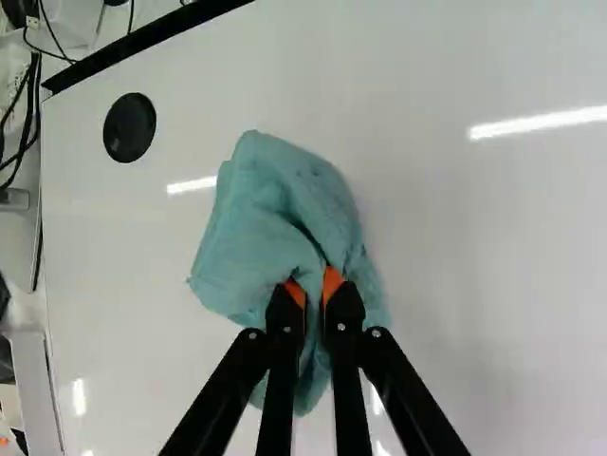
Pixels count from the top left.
| the spot at pixel (152, 218) vs the spot at pixel (213, 375) farther | the spot at pixel (152, 218) |
| range to the spot at pixel (295, 36) | 230 mm |
| the spot at pixel (455, 398) camera depth | 186 mm |
